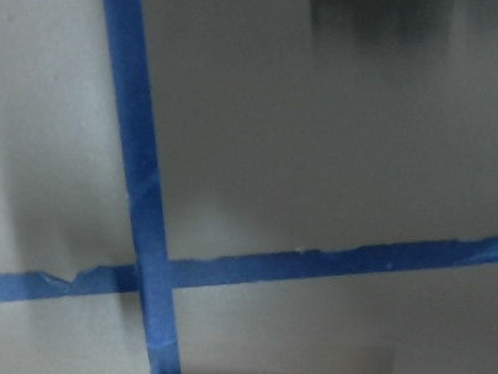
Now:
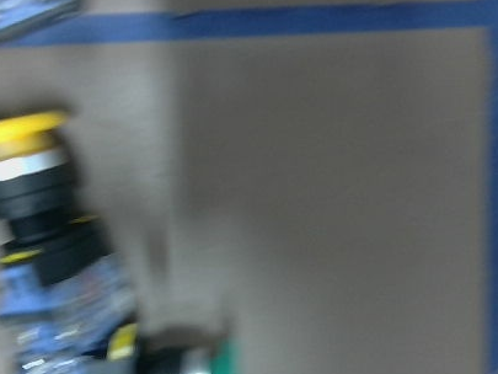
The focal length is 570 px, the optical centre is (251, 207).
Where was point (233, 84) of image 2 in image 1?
out of view
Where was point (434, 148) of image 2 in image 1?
out of view
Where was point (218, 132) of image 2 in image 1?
out of view
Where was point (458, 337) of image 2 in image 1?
out of view
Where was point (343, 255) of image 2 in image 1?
out of view
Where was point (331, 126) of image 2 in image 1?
out of view
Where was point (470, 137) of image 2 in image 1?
out of view
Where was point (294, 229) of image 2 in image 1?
out of view
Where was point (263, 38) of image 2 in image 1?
out of view
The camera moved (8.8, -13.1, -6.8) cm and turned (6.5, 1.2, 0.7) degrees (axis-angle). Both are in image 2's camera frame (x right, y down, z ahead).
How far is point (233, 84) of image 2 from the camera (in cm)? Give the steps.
Same point in image 1: out of view, so can't triangulate
Depth ~ 21.0 cm
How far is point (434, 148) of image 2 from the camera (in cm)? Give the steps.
Same point in image 1: out of view, so can't triangulate
Depth ~ 22.4 cm
